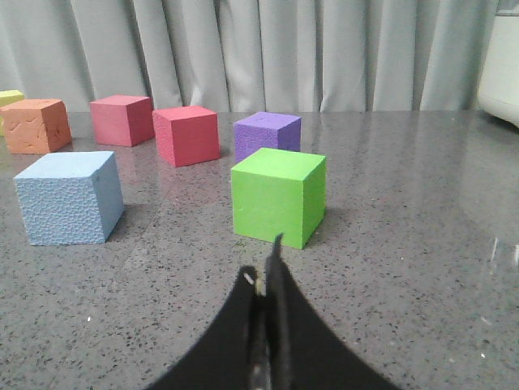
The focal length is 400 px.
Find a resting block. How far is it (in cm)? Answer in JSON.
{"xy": [69, 191], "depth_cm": 31.3}
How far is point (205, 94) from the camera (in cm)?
76.0
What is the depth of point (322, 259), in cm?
30.2
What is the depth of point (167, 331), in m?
0.237
